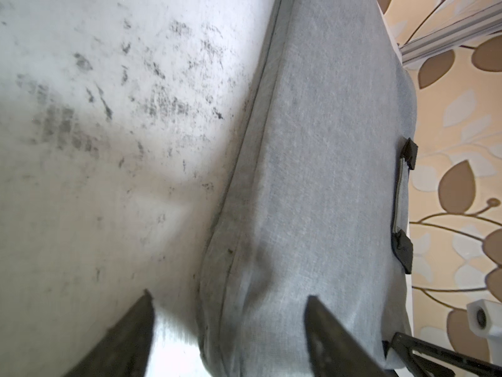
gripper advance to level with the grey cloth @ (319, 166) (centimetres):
7.1
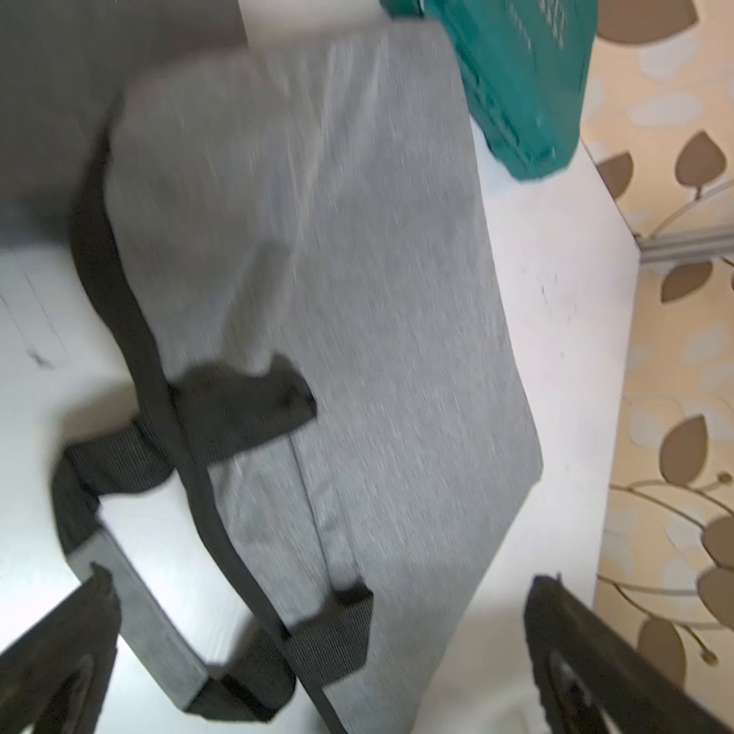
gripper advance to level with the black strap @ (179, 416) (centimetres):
9.4
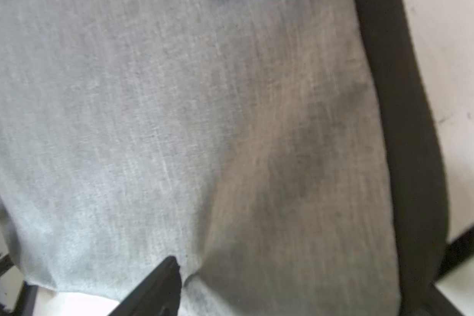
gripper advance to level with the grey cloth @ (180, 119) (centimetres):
2.8
